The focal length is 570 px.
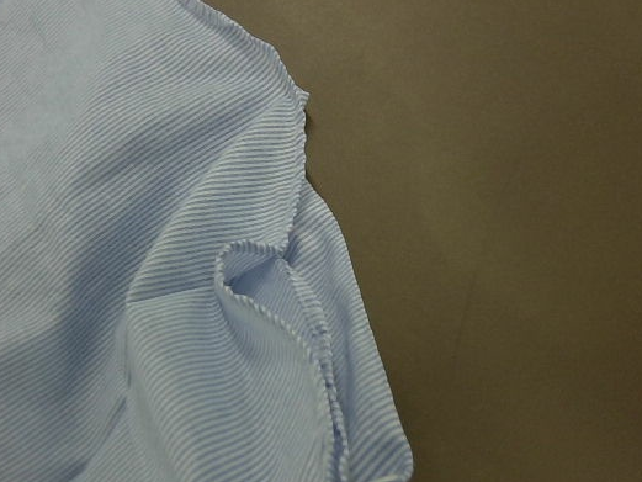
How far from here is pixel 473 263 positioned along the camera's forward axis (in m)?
0.26

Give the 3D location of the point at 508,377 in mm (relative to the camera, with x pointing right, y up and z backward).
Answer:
(80, -59, -246)

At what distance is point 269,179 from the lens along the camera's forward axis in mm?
261

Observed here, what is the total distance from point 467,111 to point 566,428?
5.89 inches

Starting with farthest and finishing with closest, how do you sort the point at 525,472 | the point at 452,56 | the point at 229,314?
the point at 452,56 → the point at 525,472 → the point at 229,314

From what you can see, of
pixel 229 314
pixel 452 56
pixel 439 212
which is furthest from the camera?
pixel 452 56

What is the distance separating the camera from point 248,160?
10.20 inches

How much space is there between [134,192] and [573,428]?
0.21m

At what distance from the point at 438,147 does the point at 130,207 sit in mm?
146

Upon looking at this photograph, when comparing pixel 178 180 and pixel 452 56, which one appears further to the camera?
pixel 452 56

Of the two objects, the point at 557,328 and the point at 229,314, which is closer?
the point at 229,314

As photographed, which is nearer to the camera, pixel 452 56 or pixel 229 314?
pixel 229 314

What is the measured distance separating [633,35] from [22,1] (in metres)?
0.31

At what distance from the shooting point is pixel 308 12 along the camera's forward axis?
0.30 meters

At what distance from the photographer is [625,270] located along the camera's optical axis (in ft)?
0.83

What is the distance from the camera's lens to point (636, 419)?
0.24 m

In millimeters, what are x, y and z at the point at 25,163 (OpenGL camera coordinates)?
(-140, 37, -267)

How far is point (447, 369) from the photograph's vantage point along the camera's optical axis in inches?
9.82

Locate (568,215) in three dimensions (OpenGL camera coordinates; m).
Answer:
(0.112, 0.012, -0.261)

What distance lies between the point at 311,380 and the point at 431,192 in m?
0.12

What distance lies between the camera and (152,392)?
0.660ft

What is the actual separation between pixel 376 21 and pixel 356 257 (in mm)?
125

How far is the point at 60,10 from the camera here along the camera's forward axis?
11.75 inches
